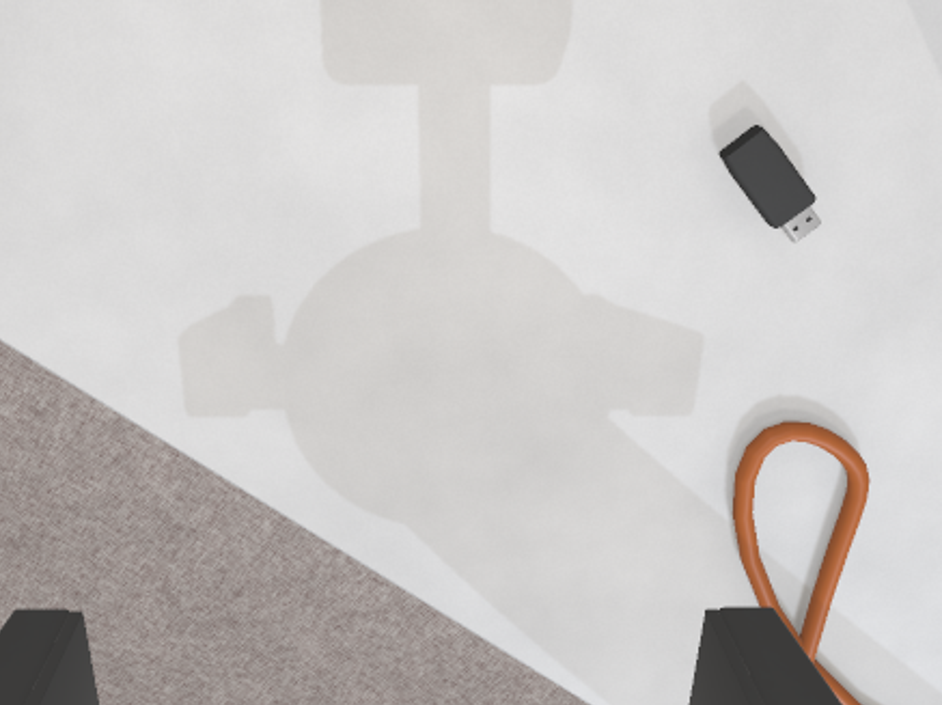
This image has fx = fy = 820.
the plug @ (770, 182) camera depth: 7.7 inches
in-hand camera vertical offset from the gripper's centerline to the plug @ (770, 182): up 1.0 inches
the point at (811, 147) depth along approach from fingertips: 4.9 inches
the plug @ (770, 182) offset left or right of the jaws: right 3.6 inches
gripper lateral delta to the point at (811, 147): right 4.0 inches
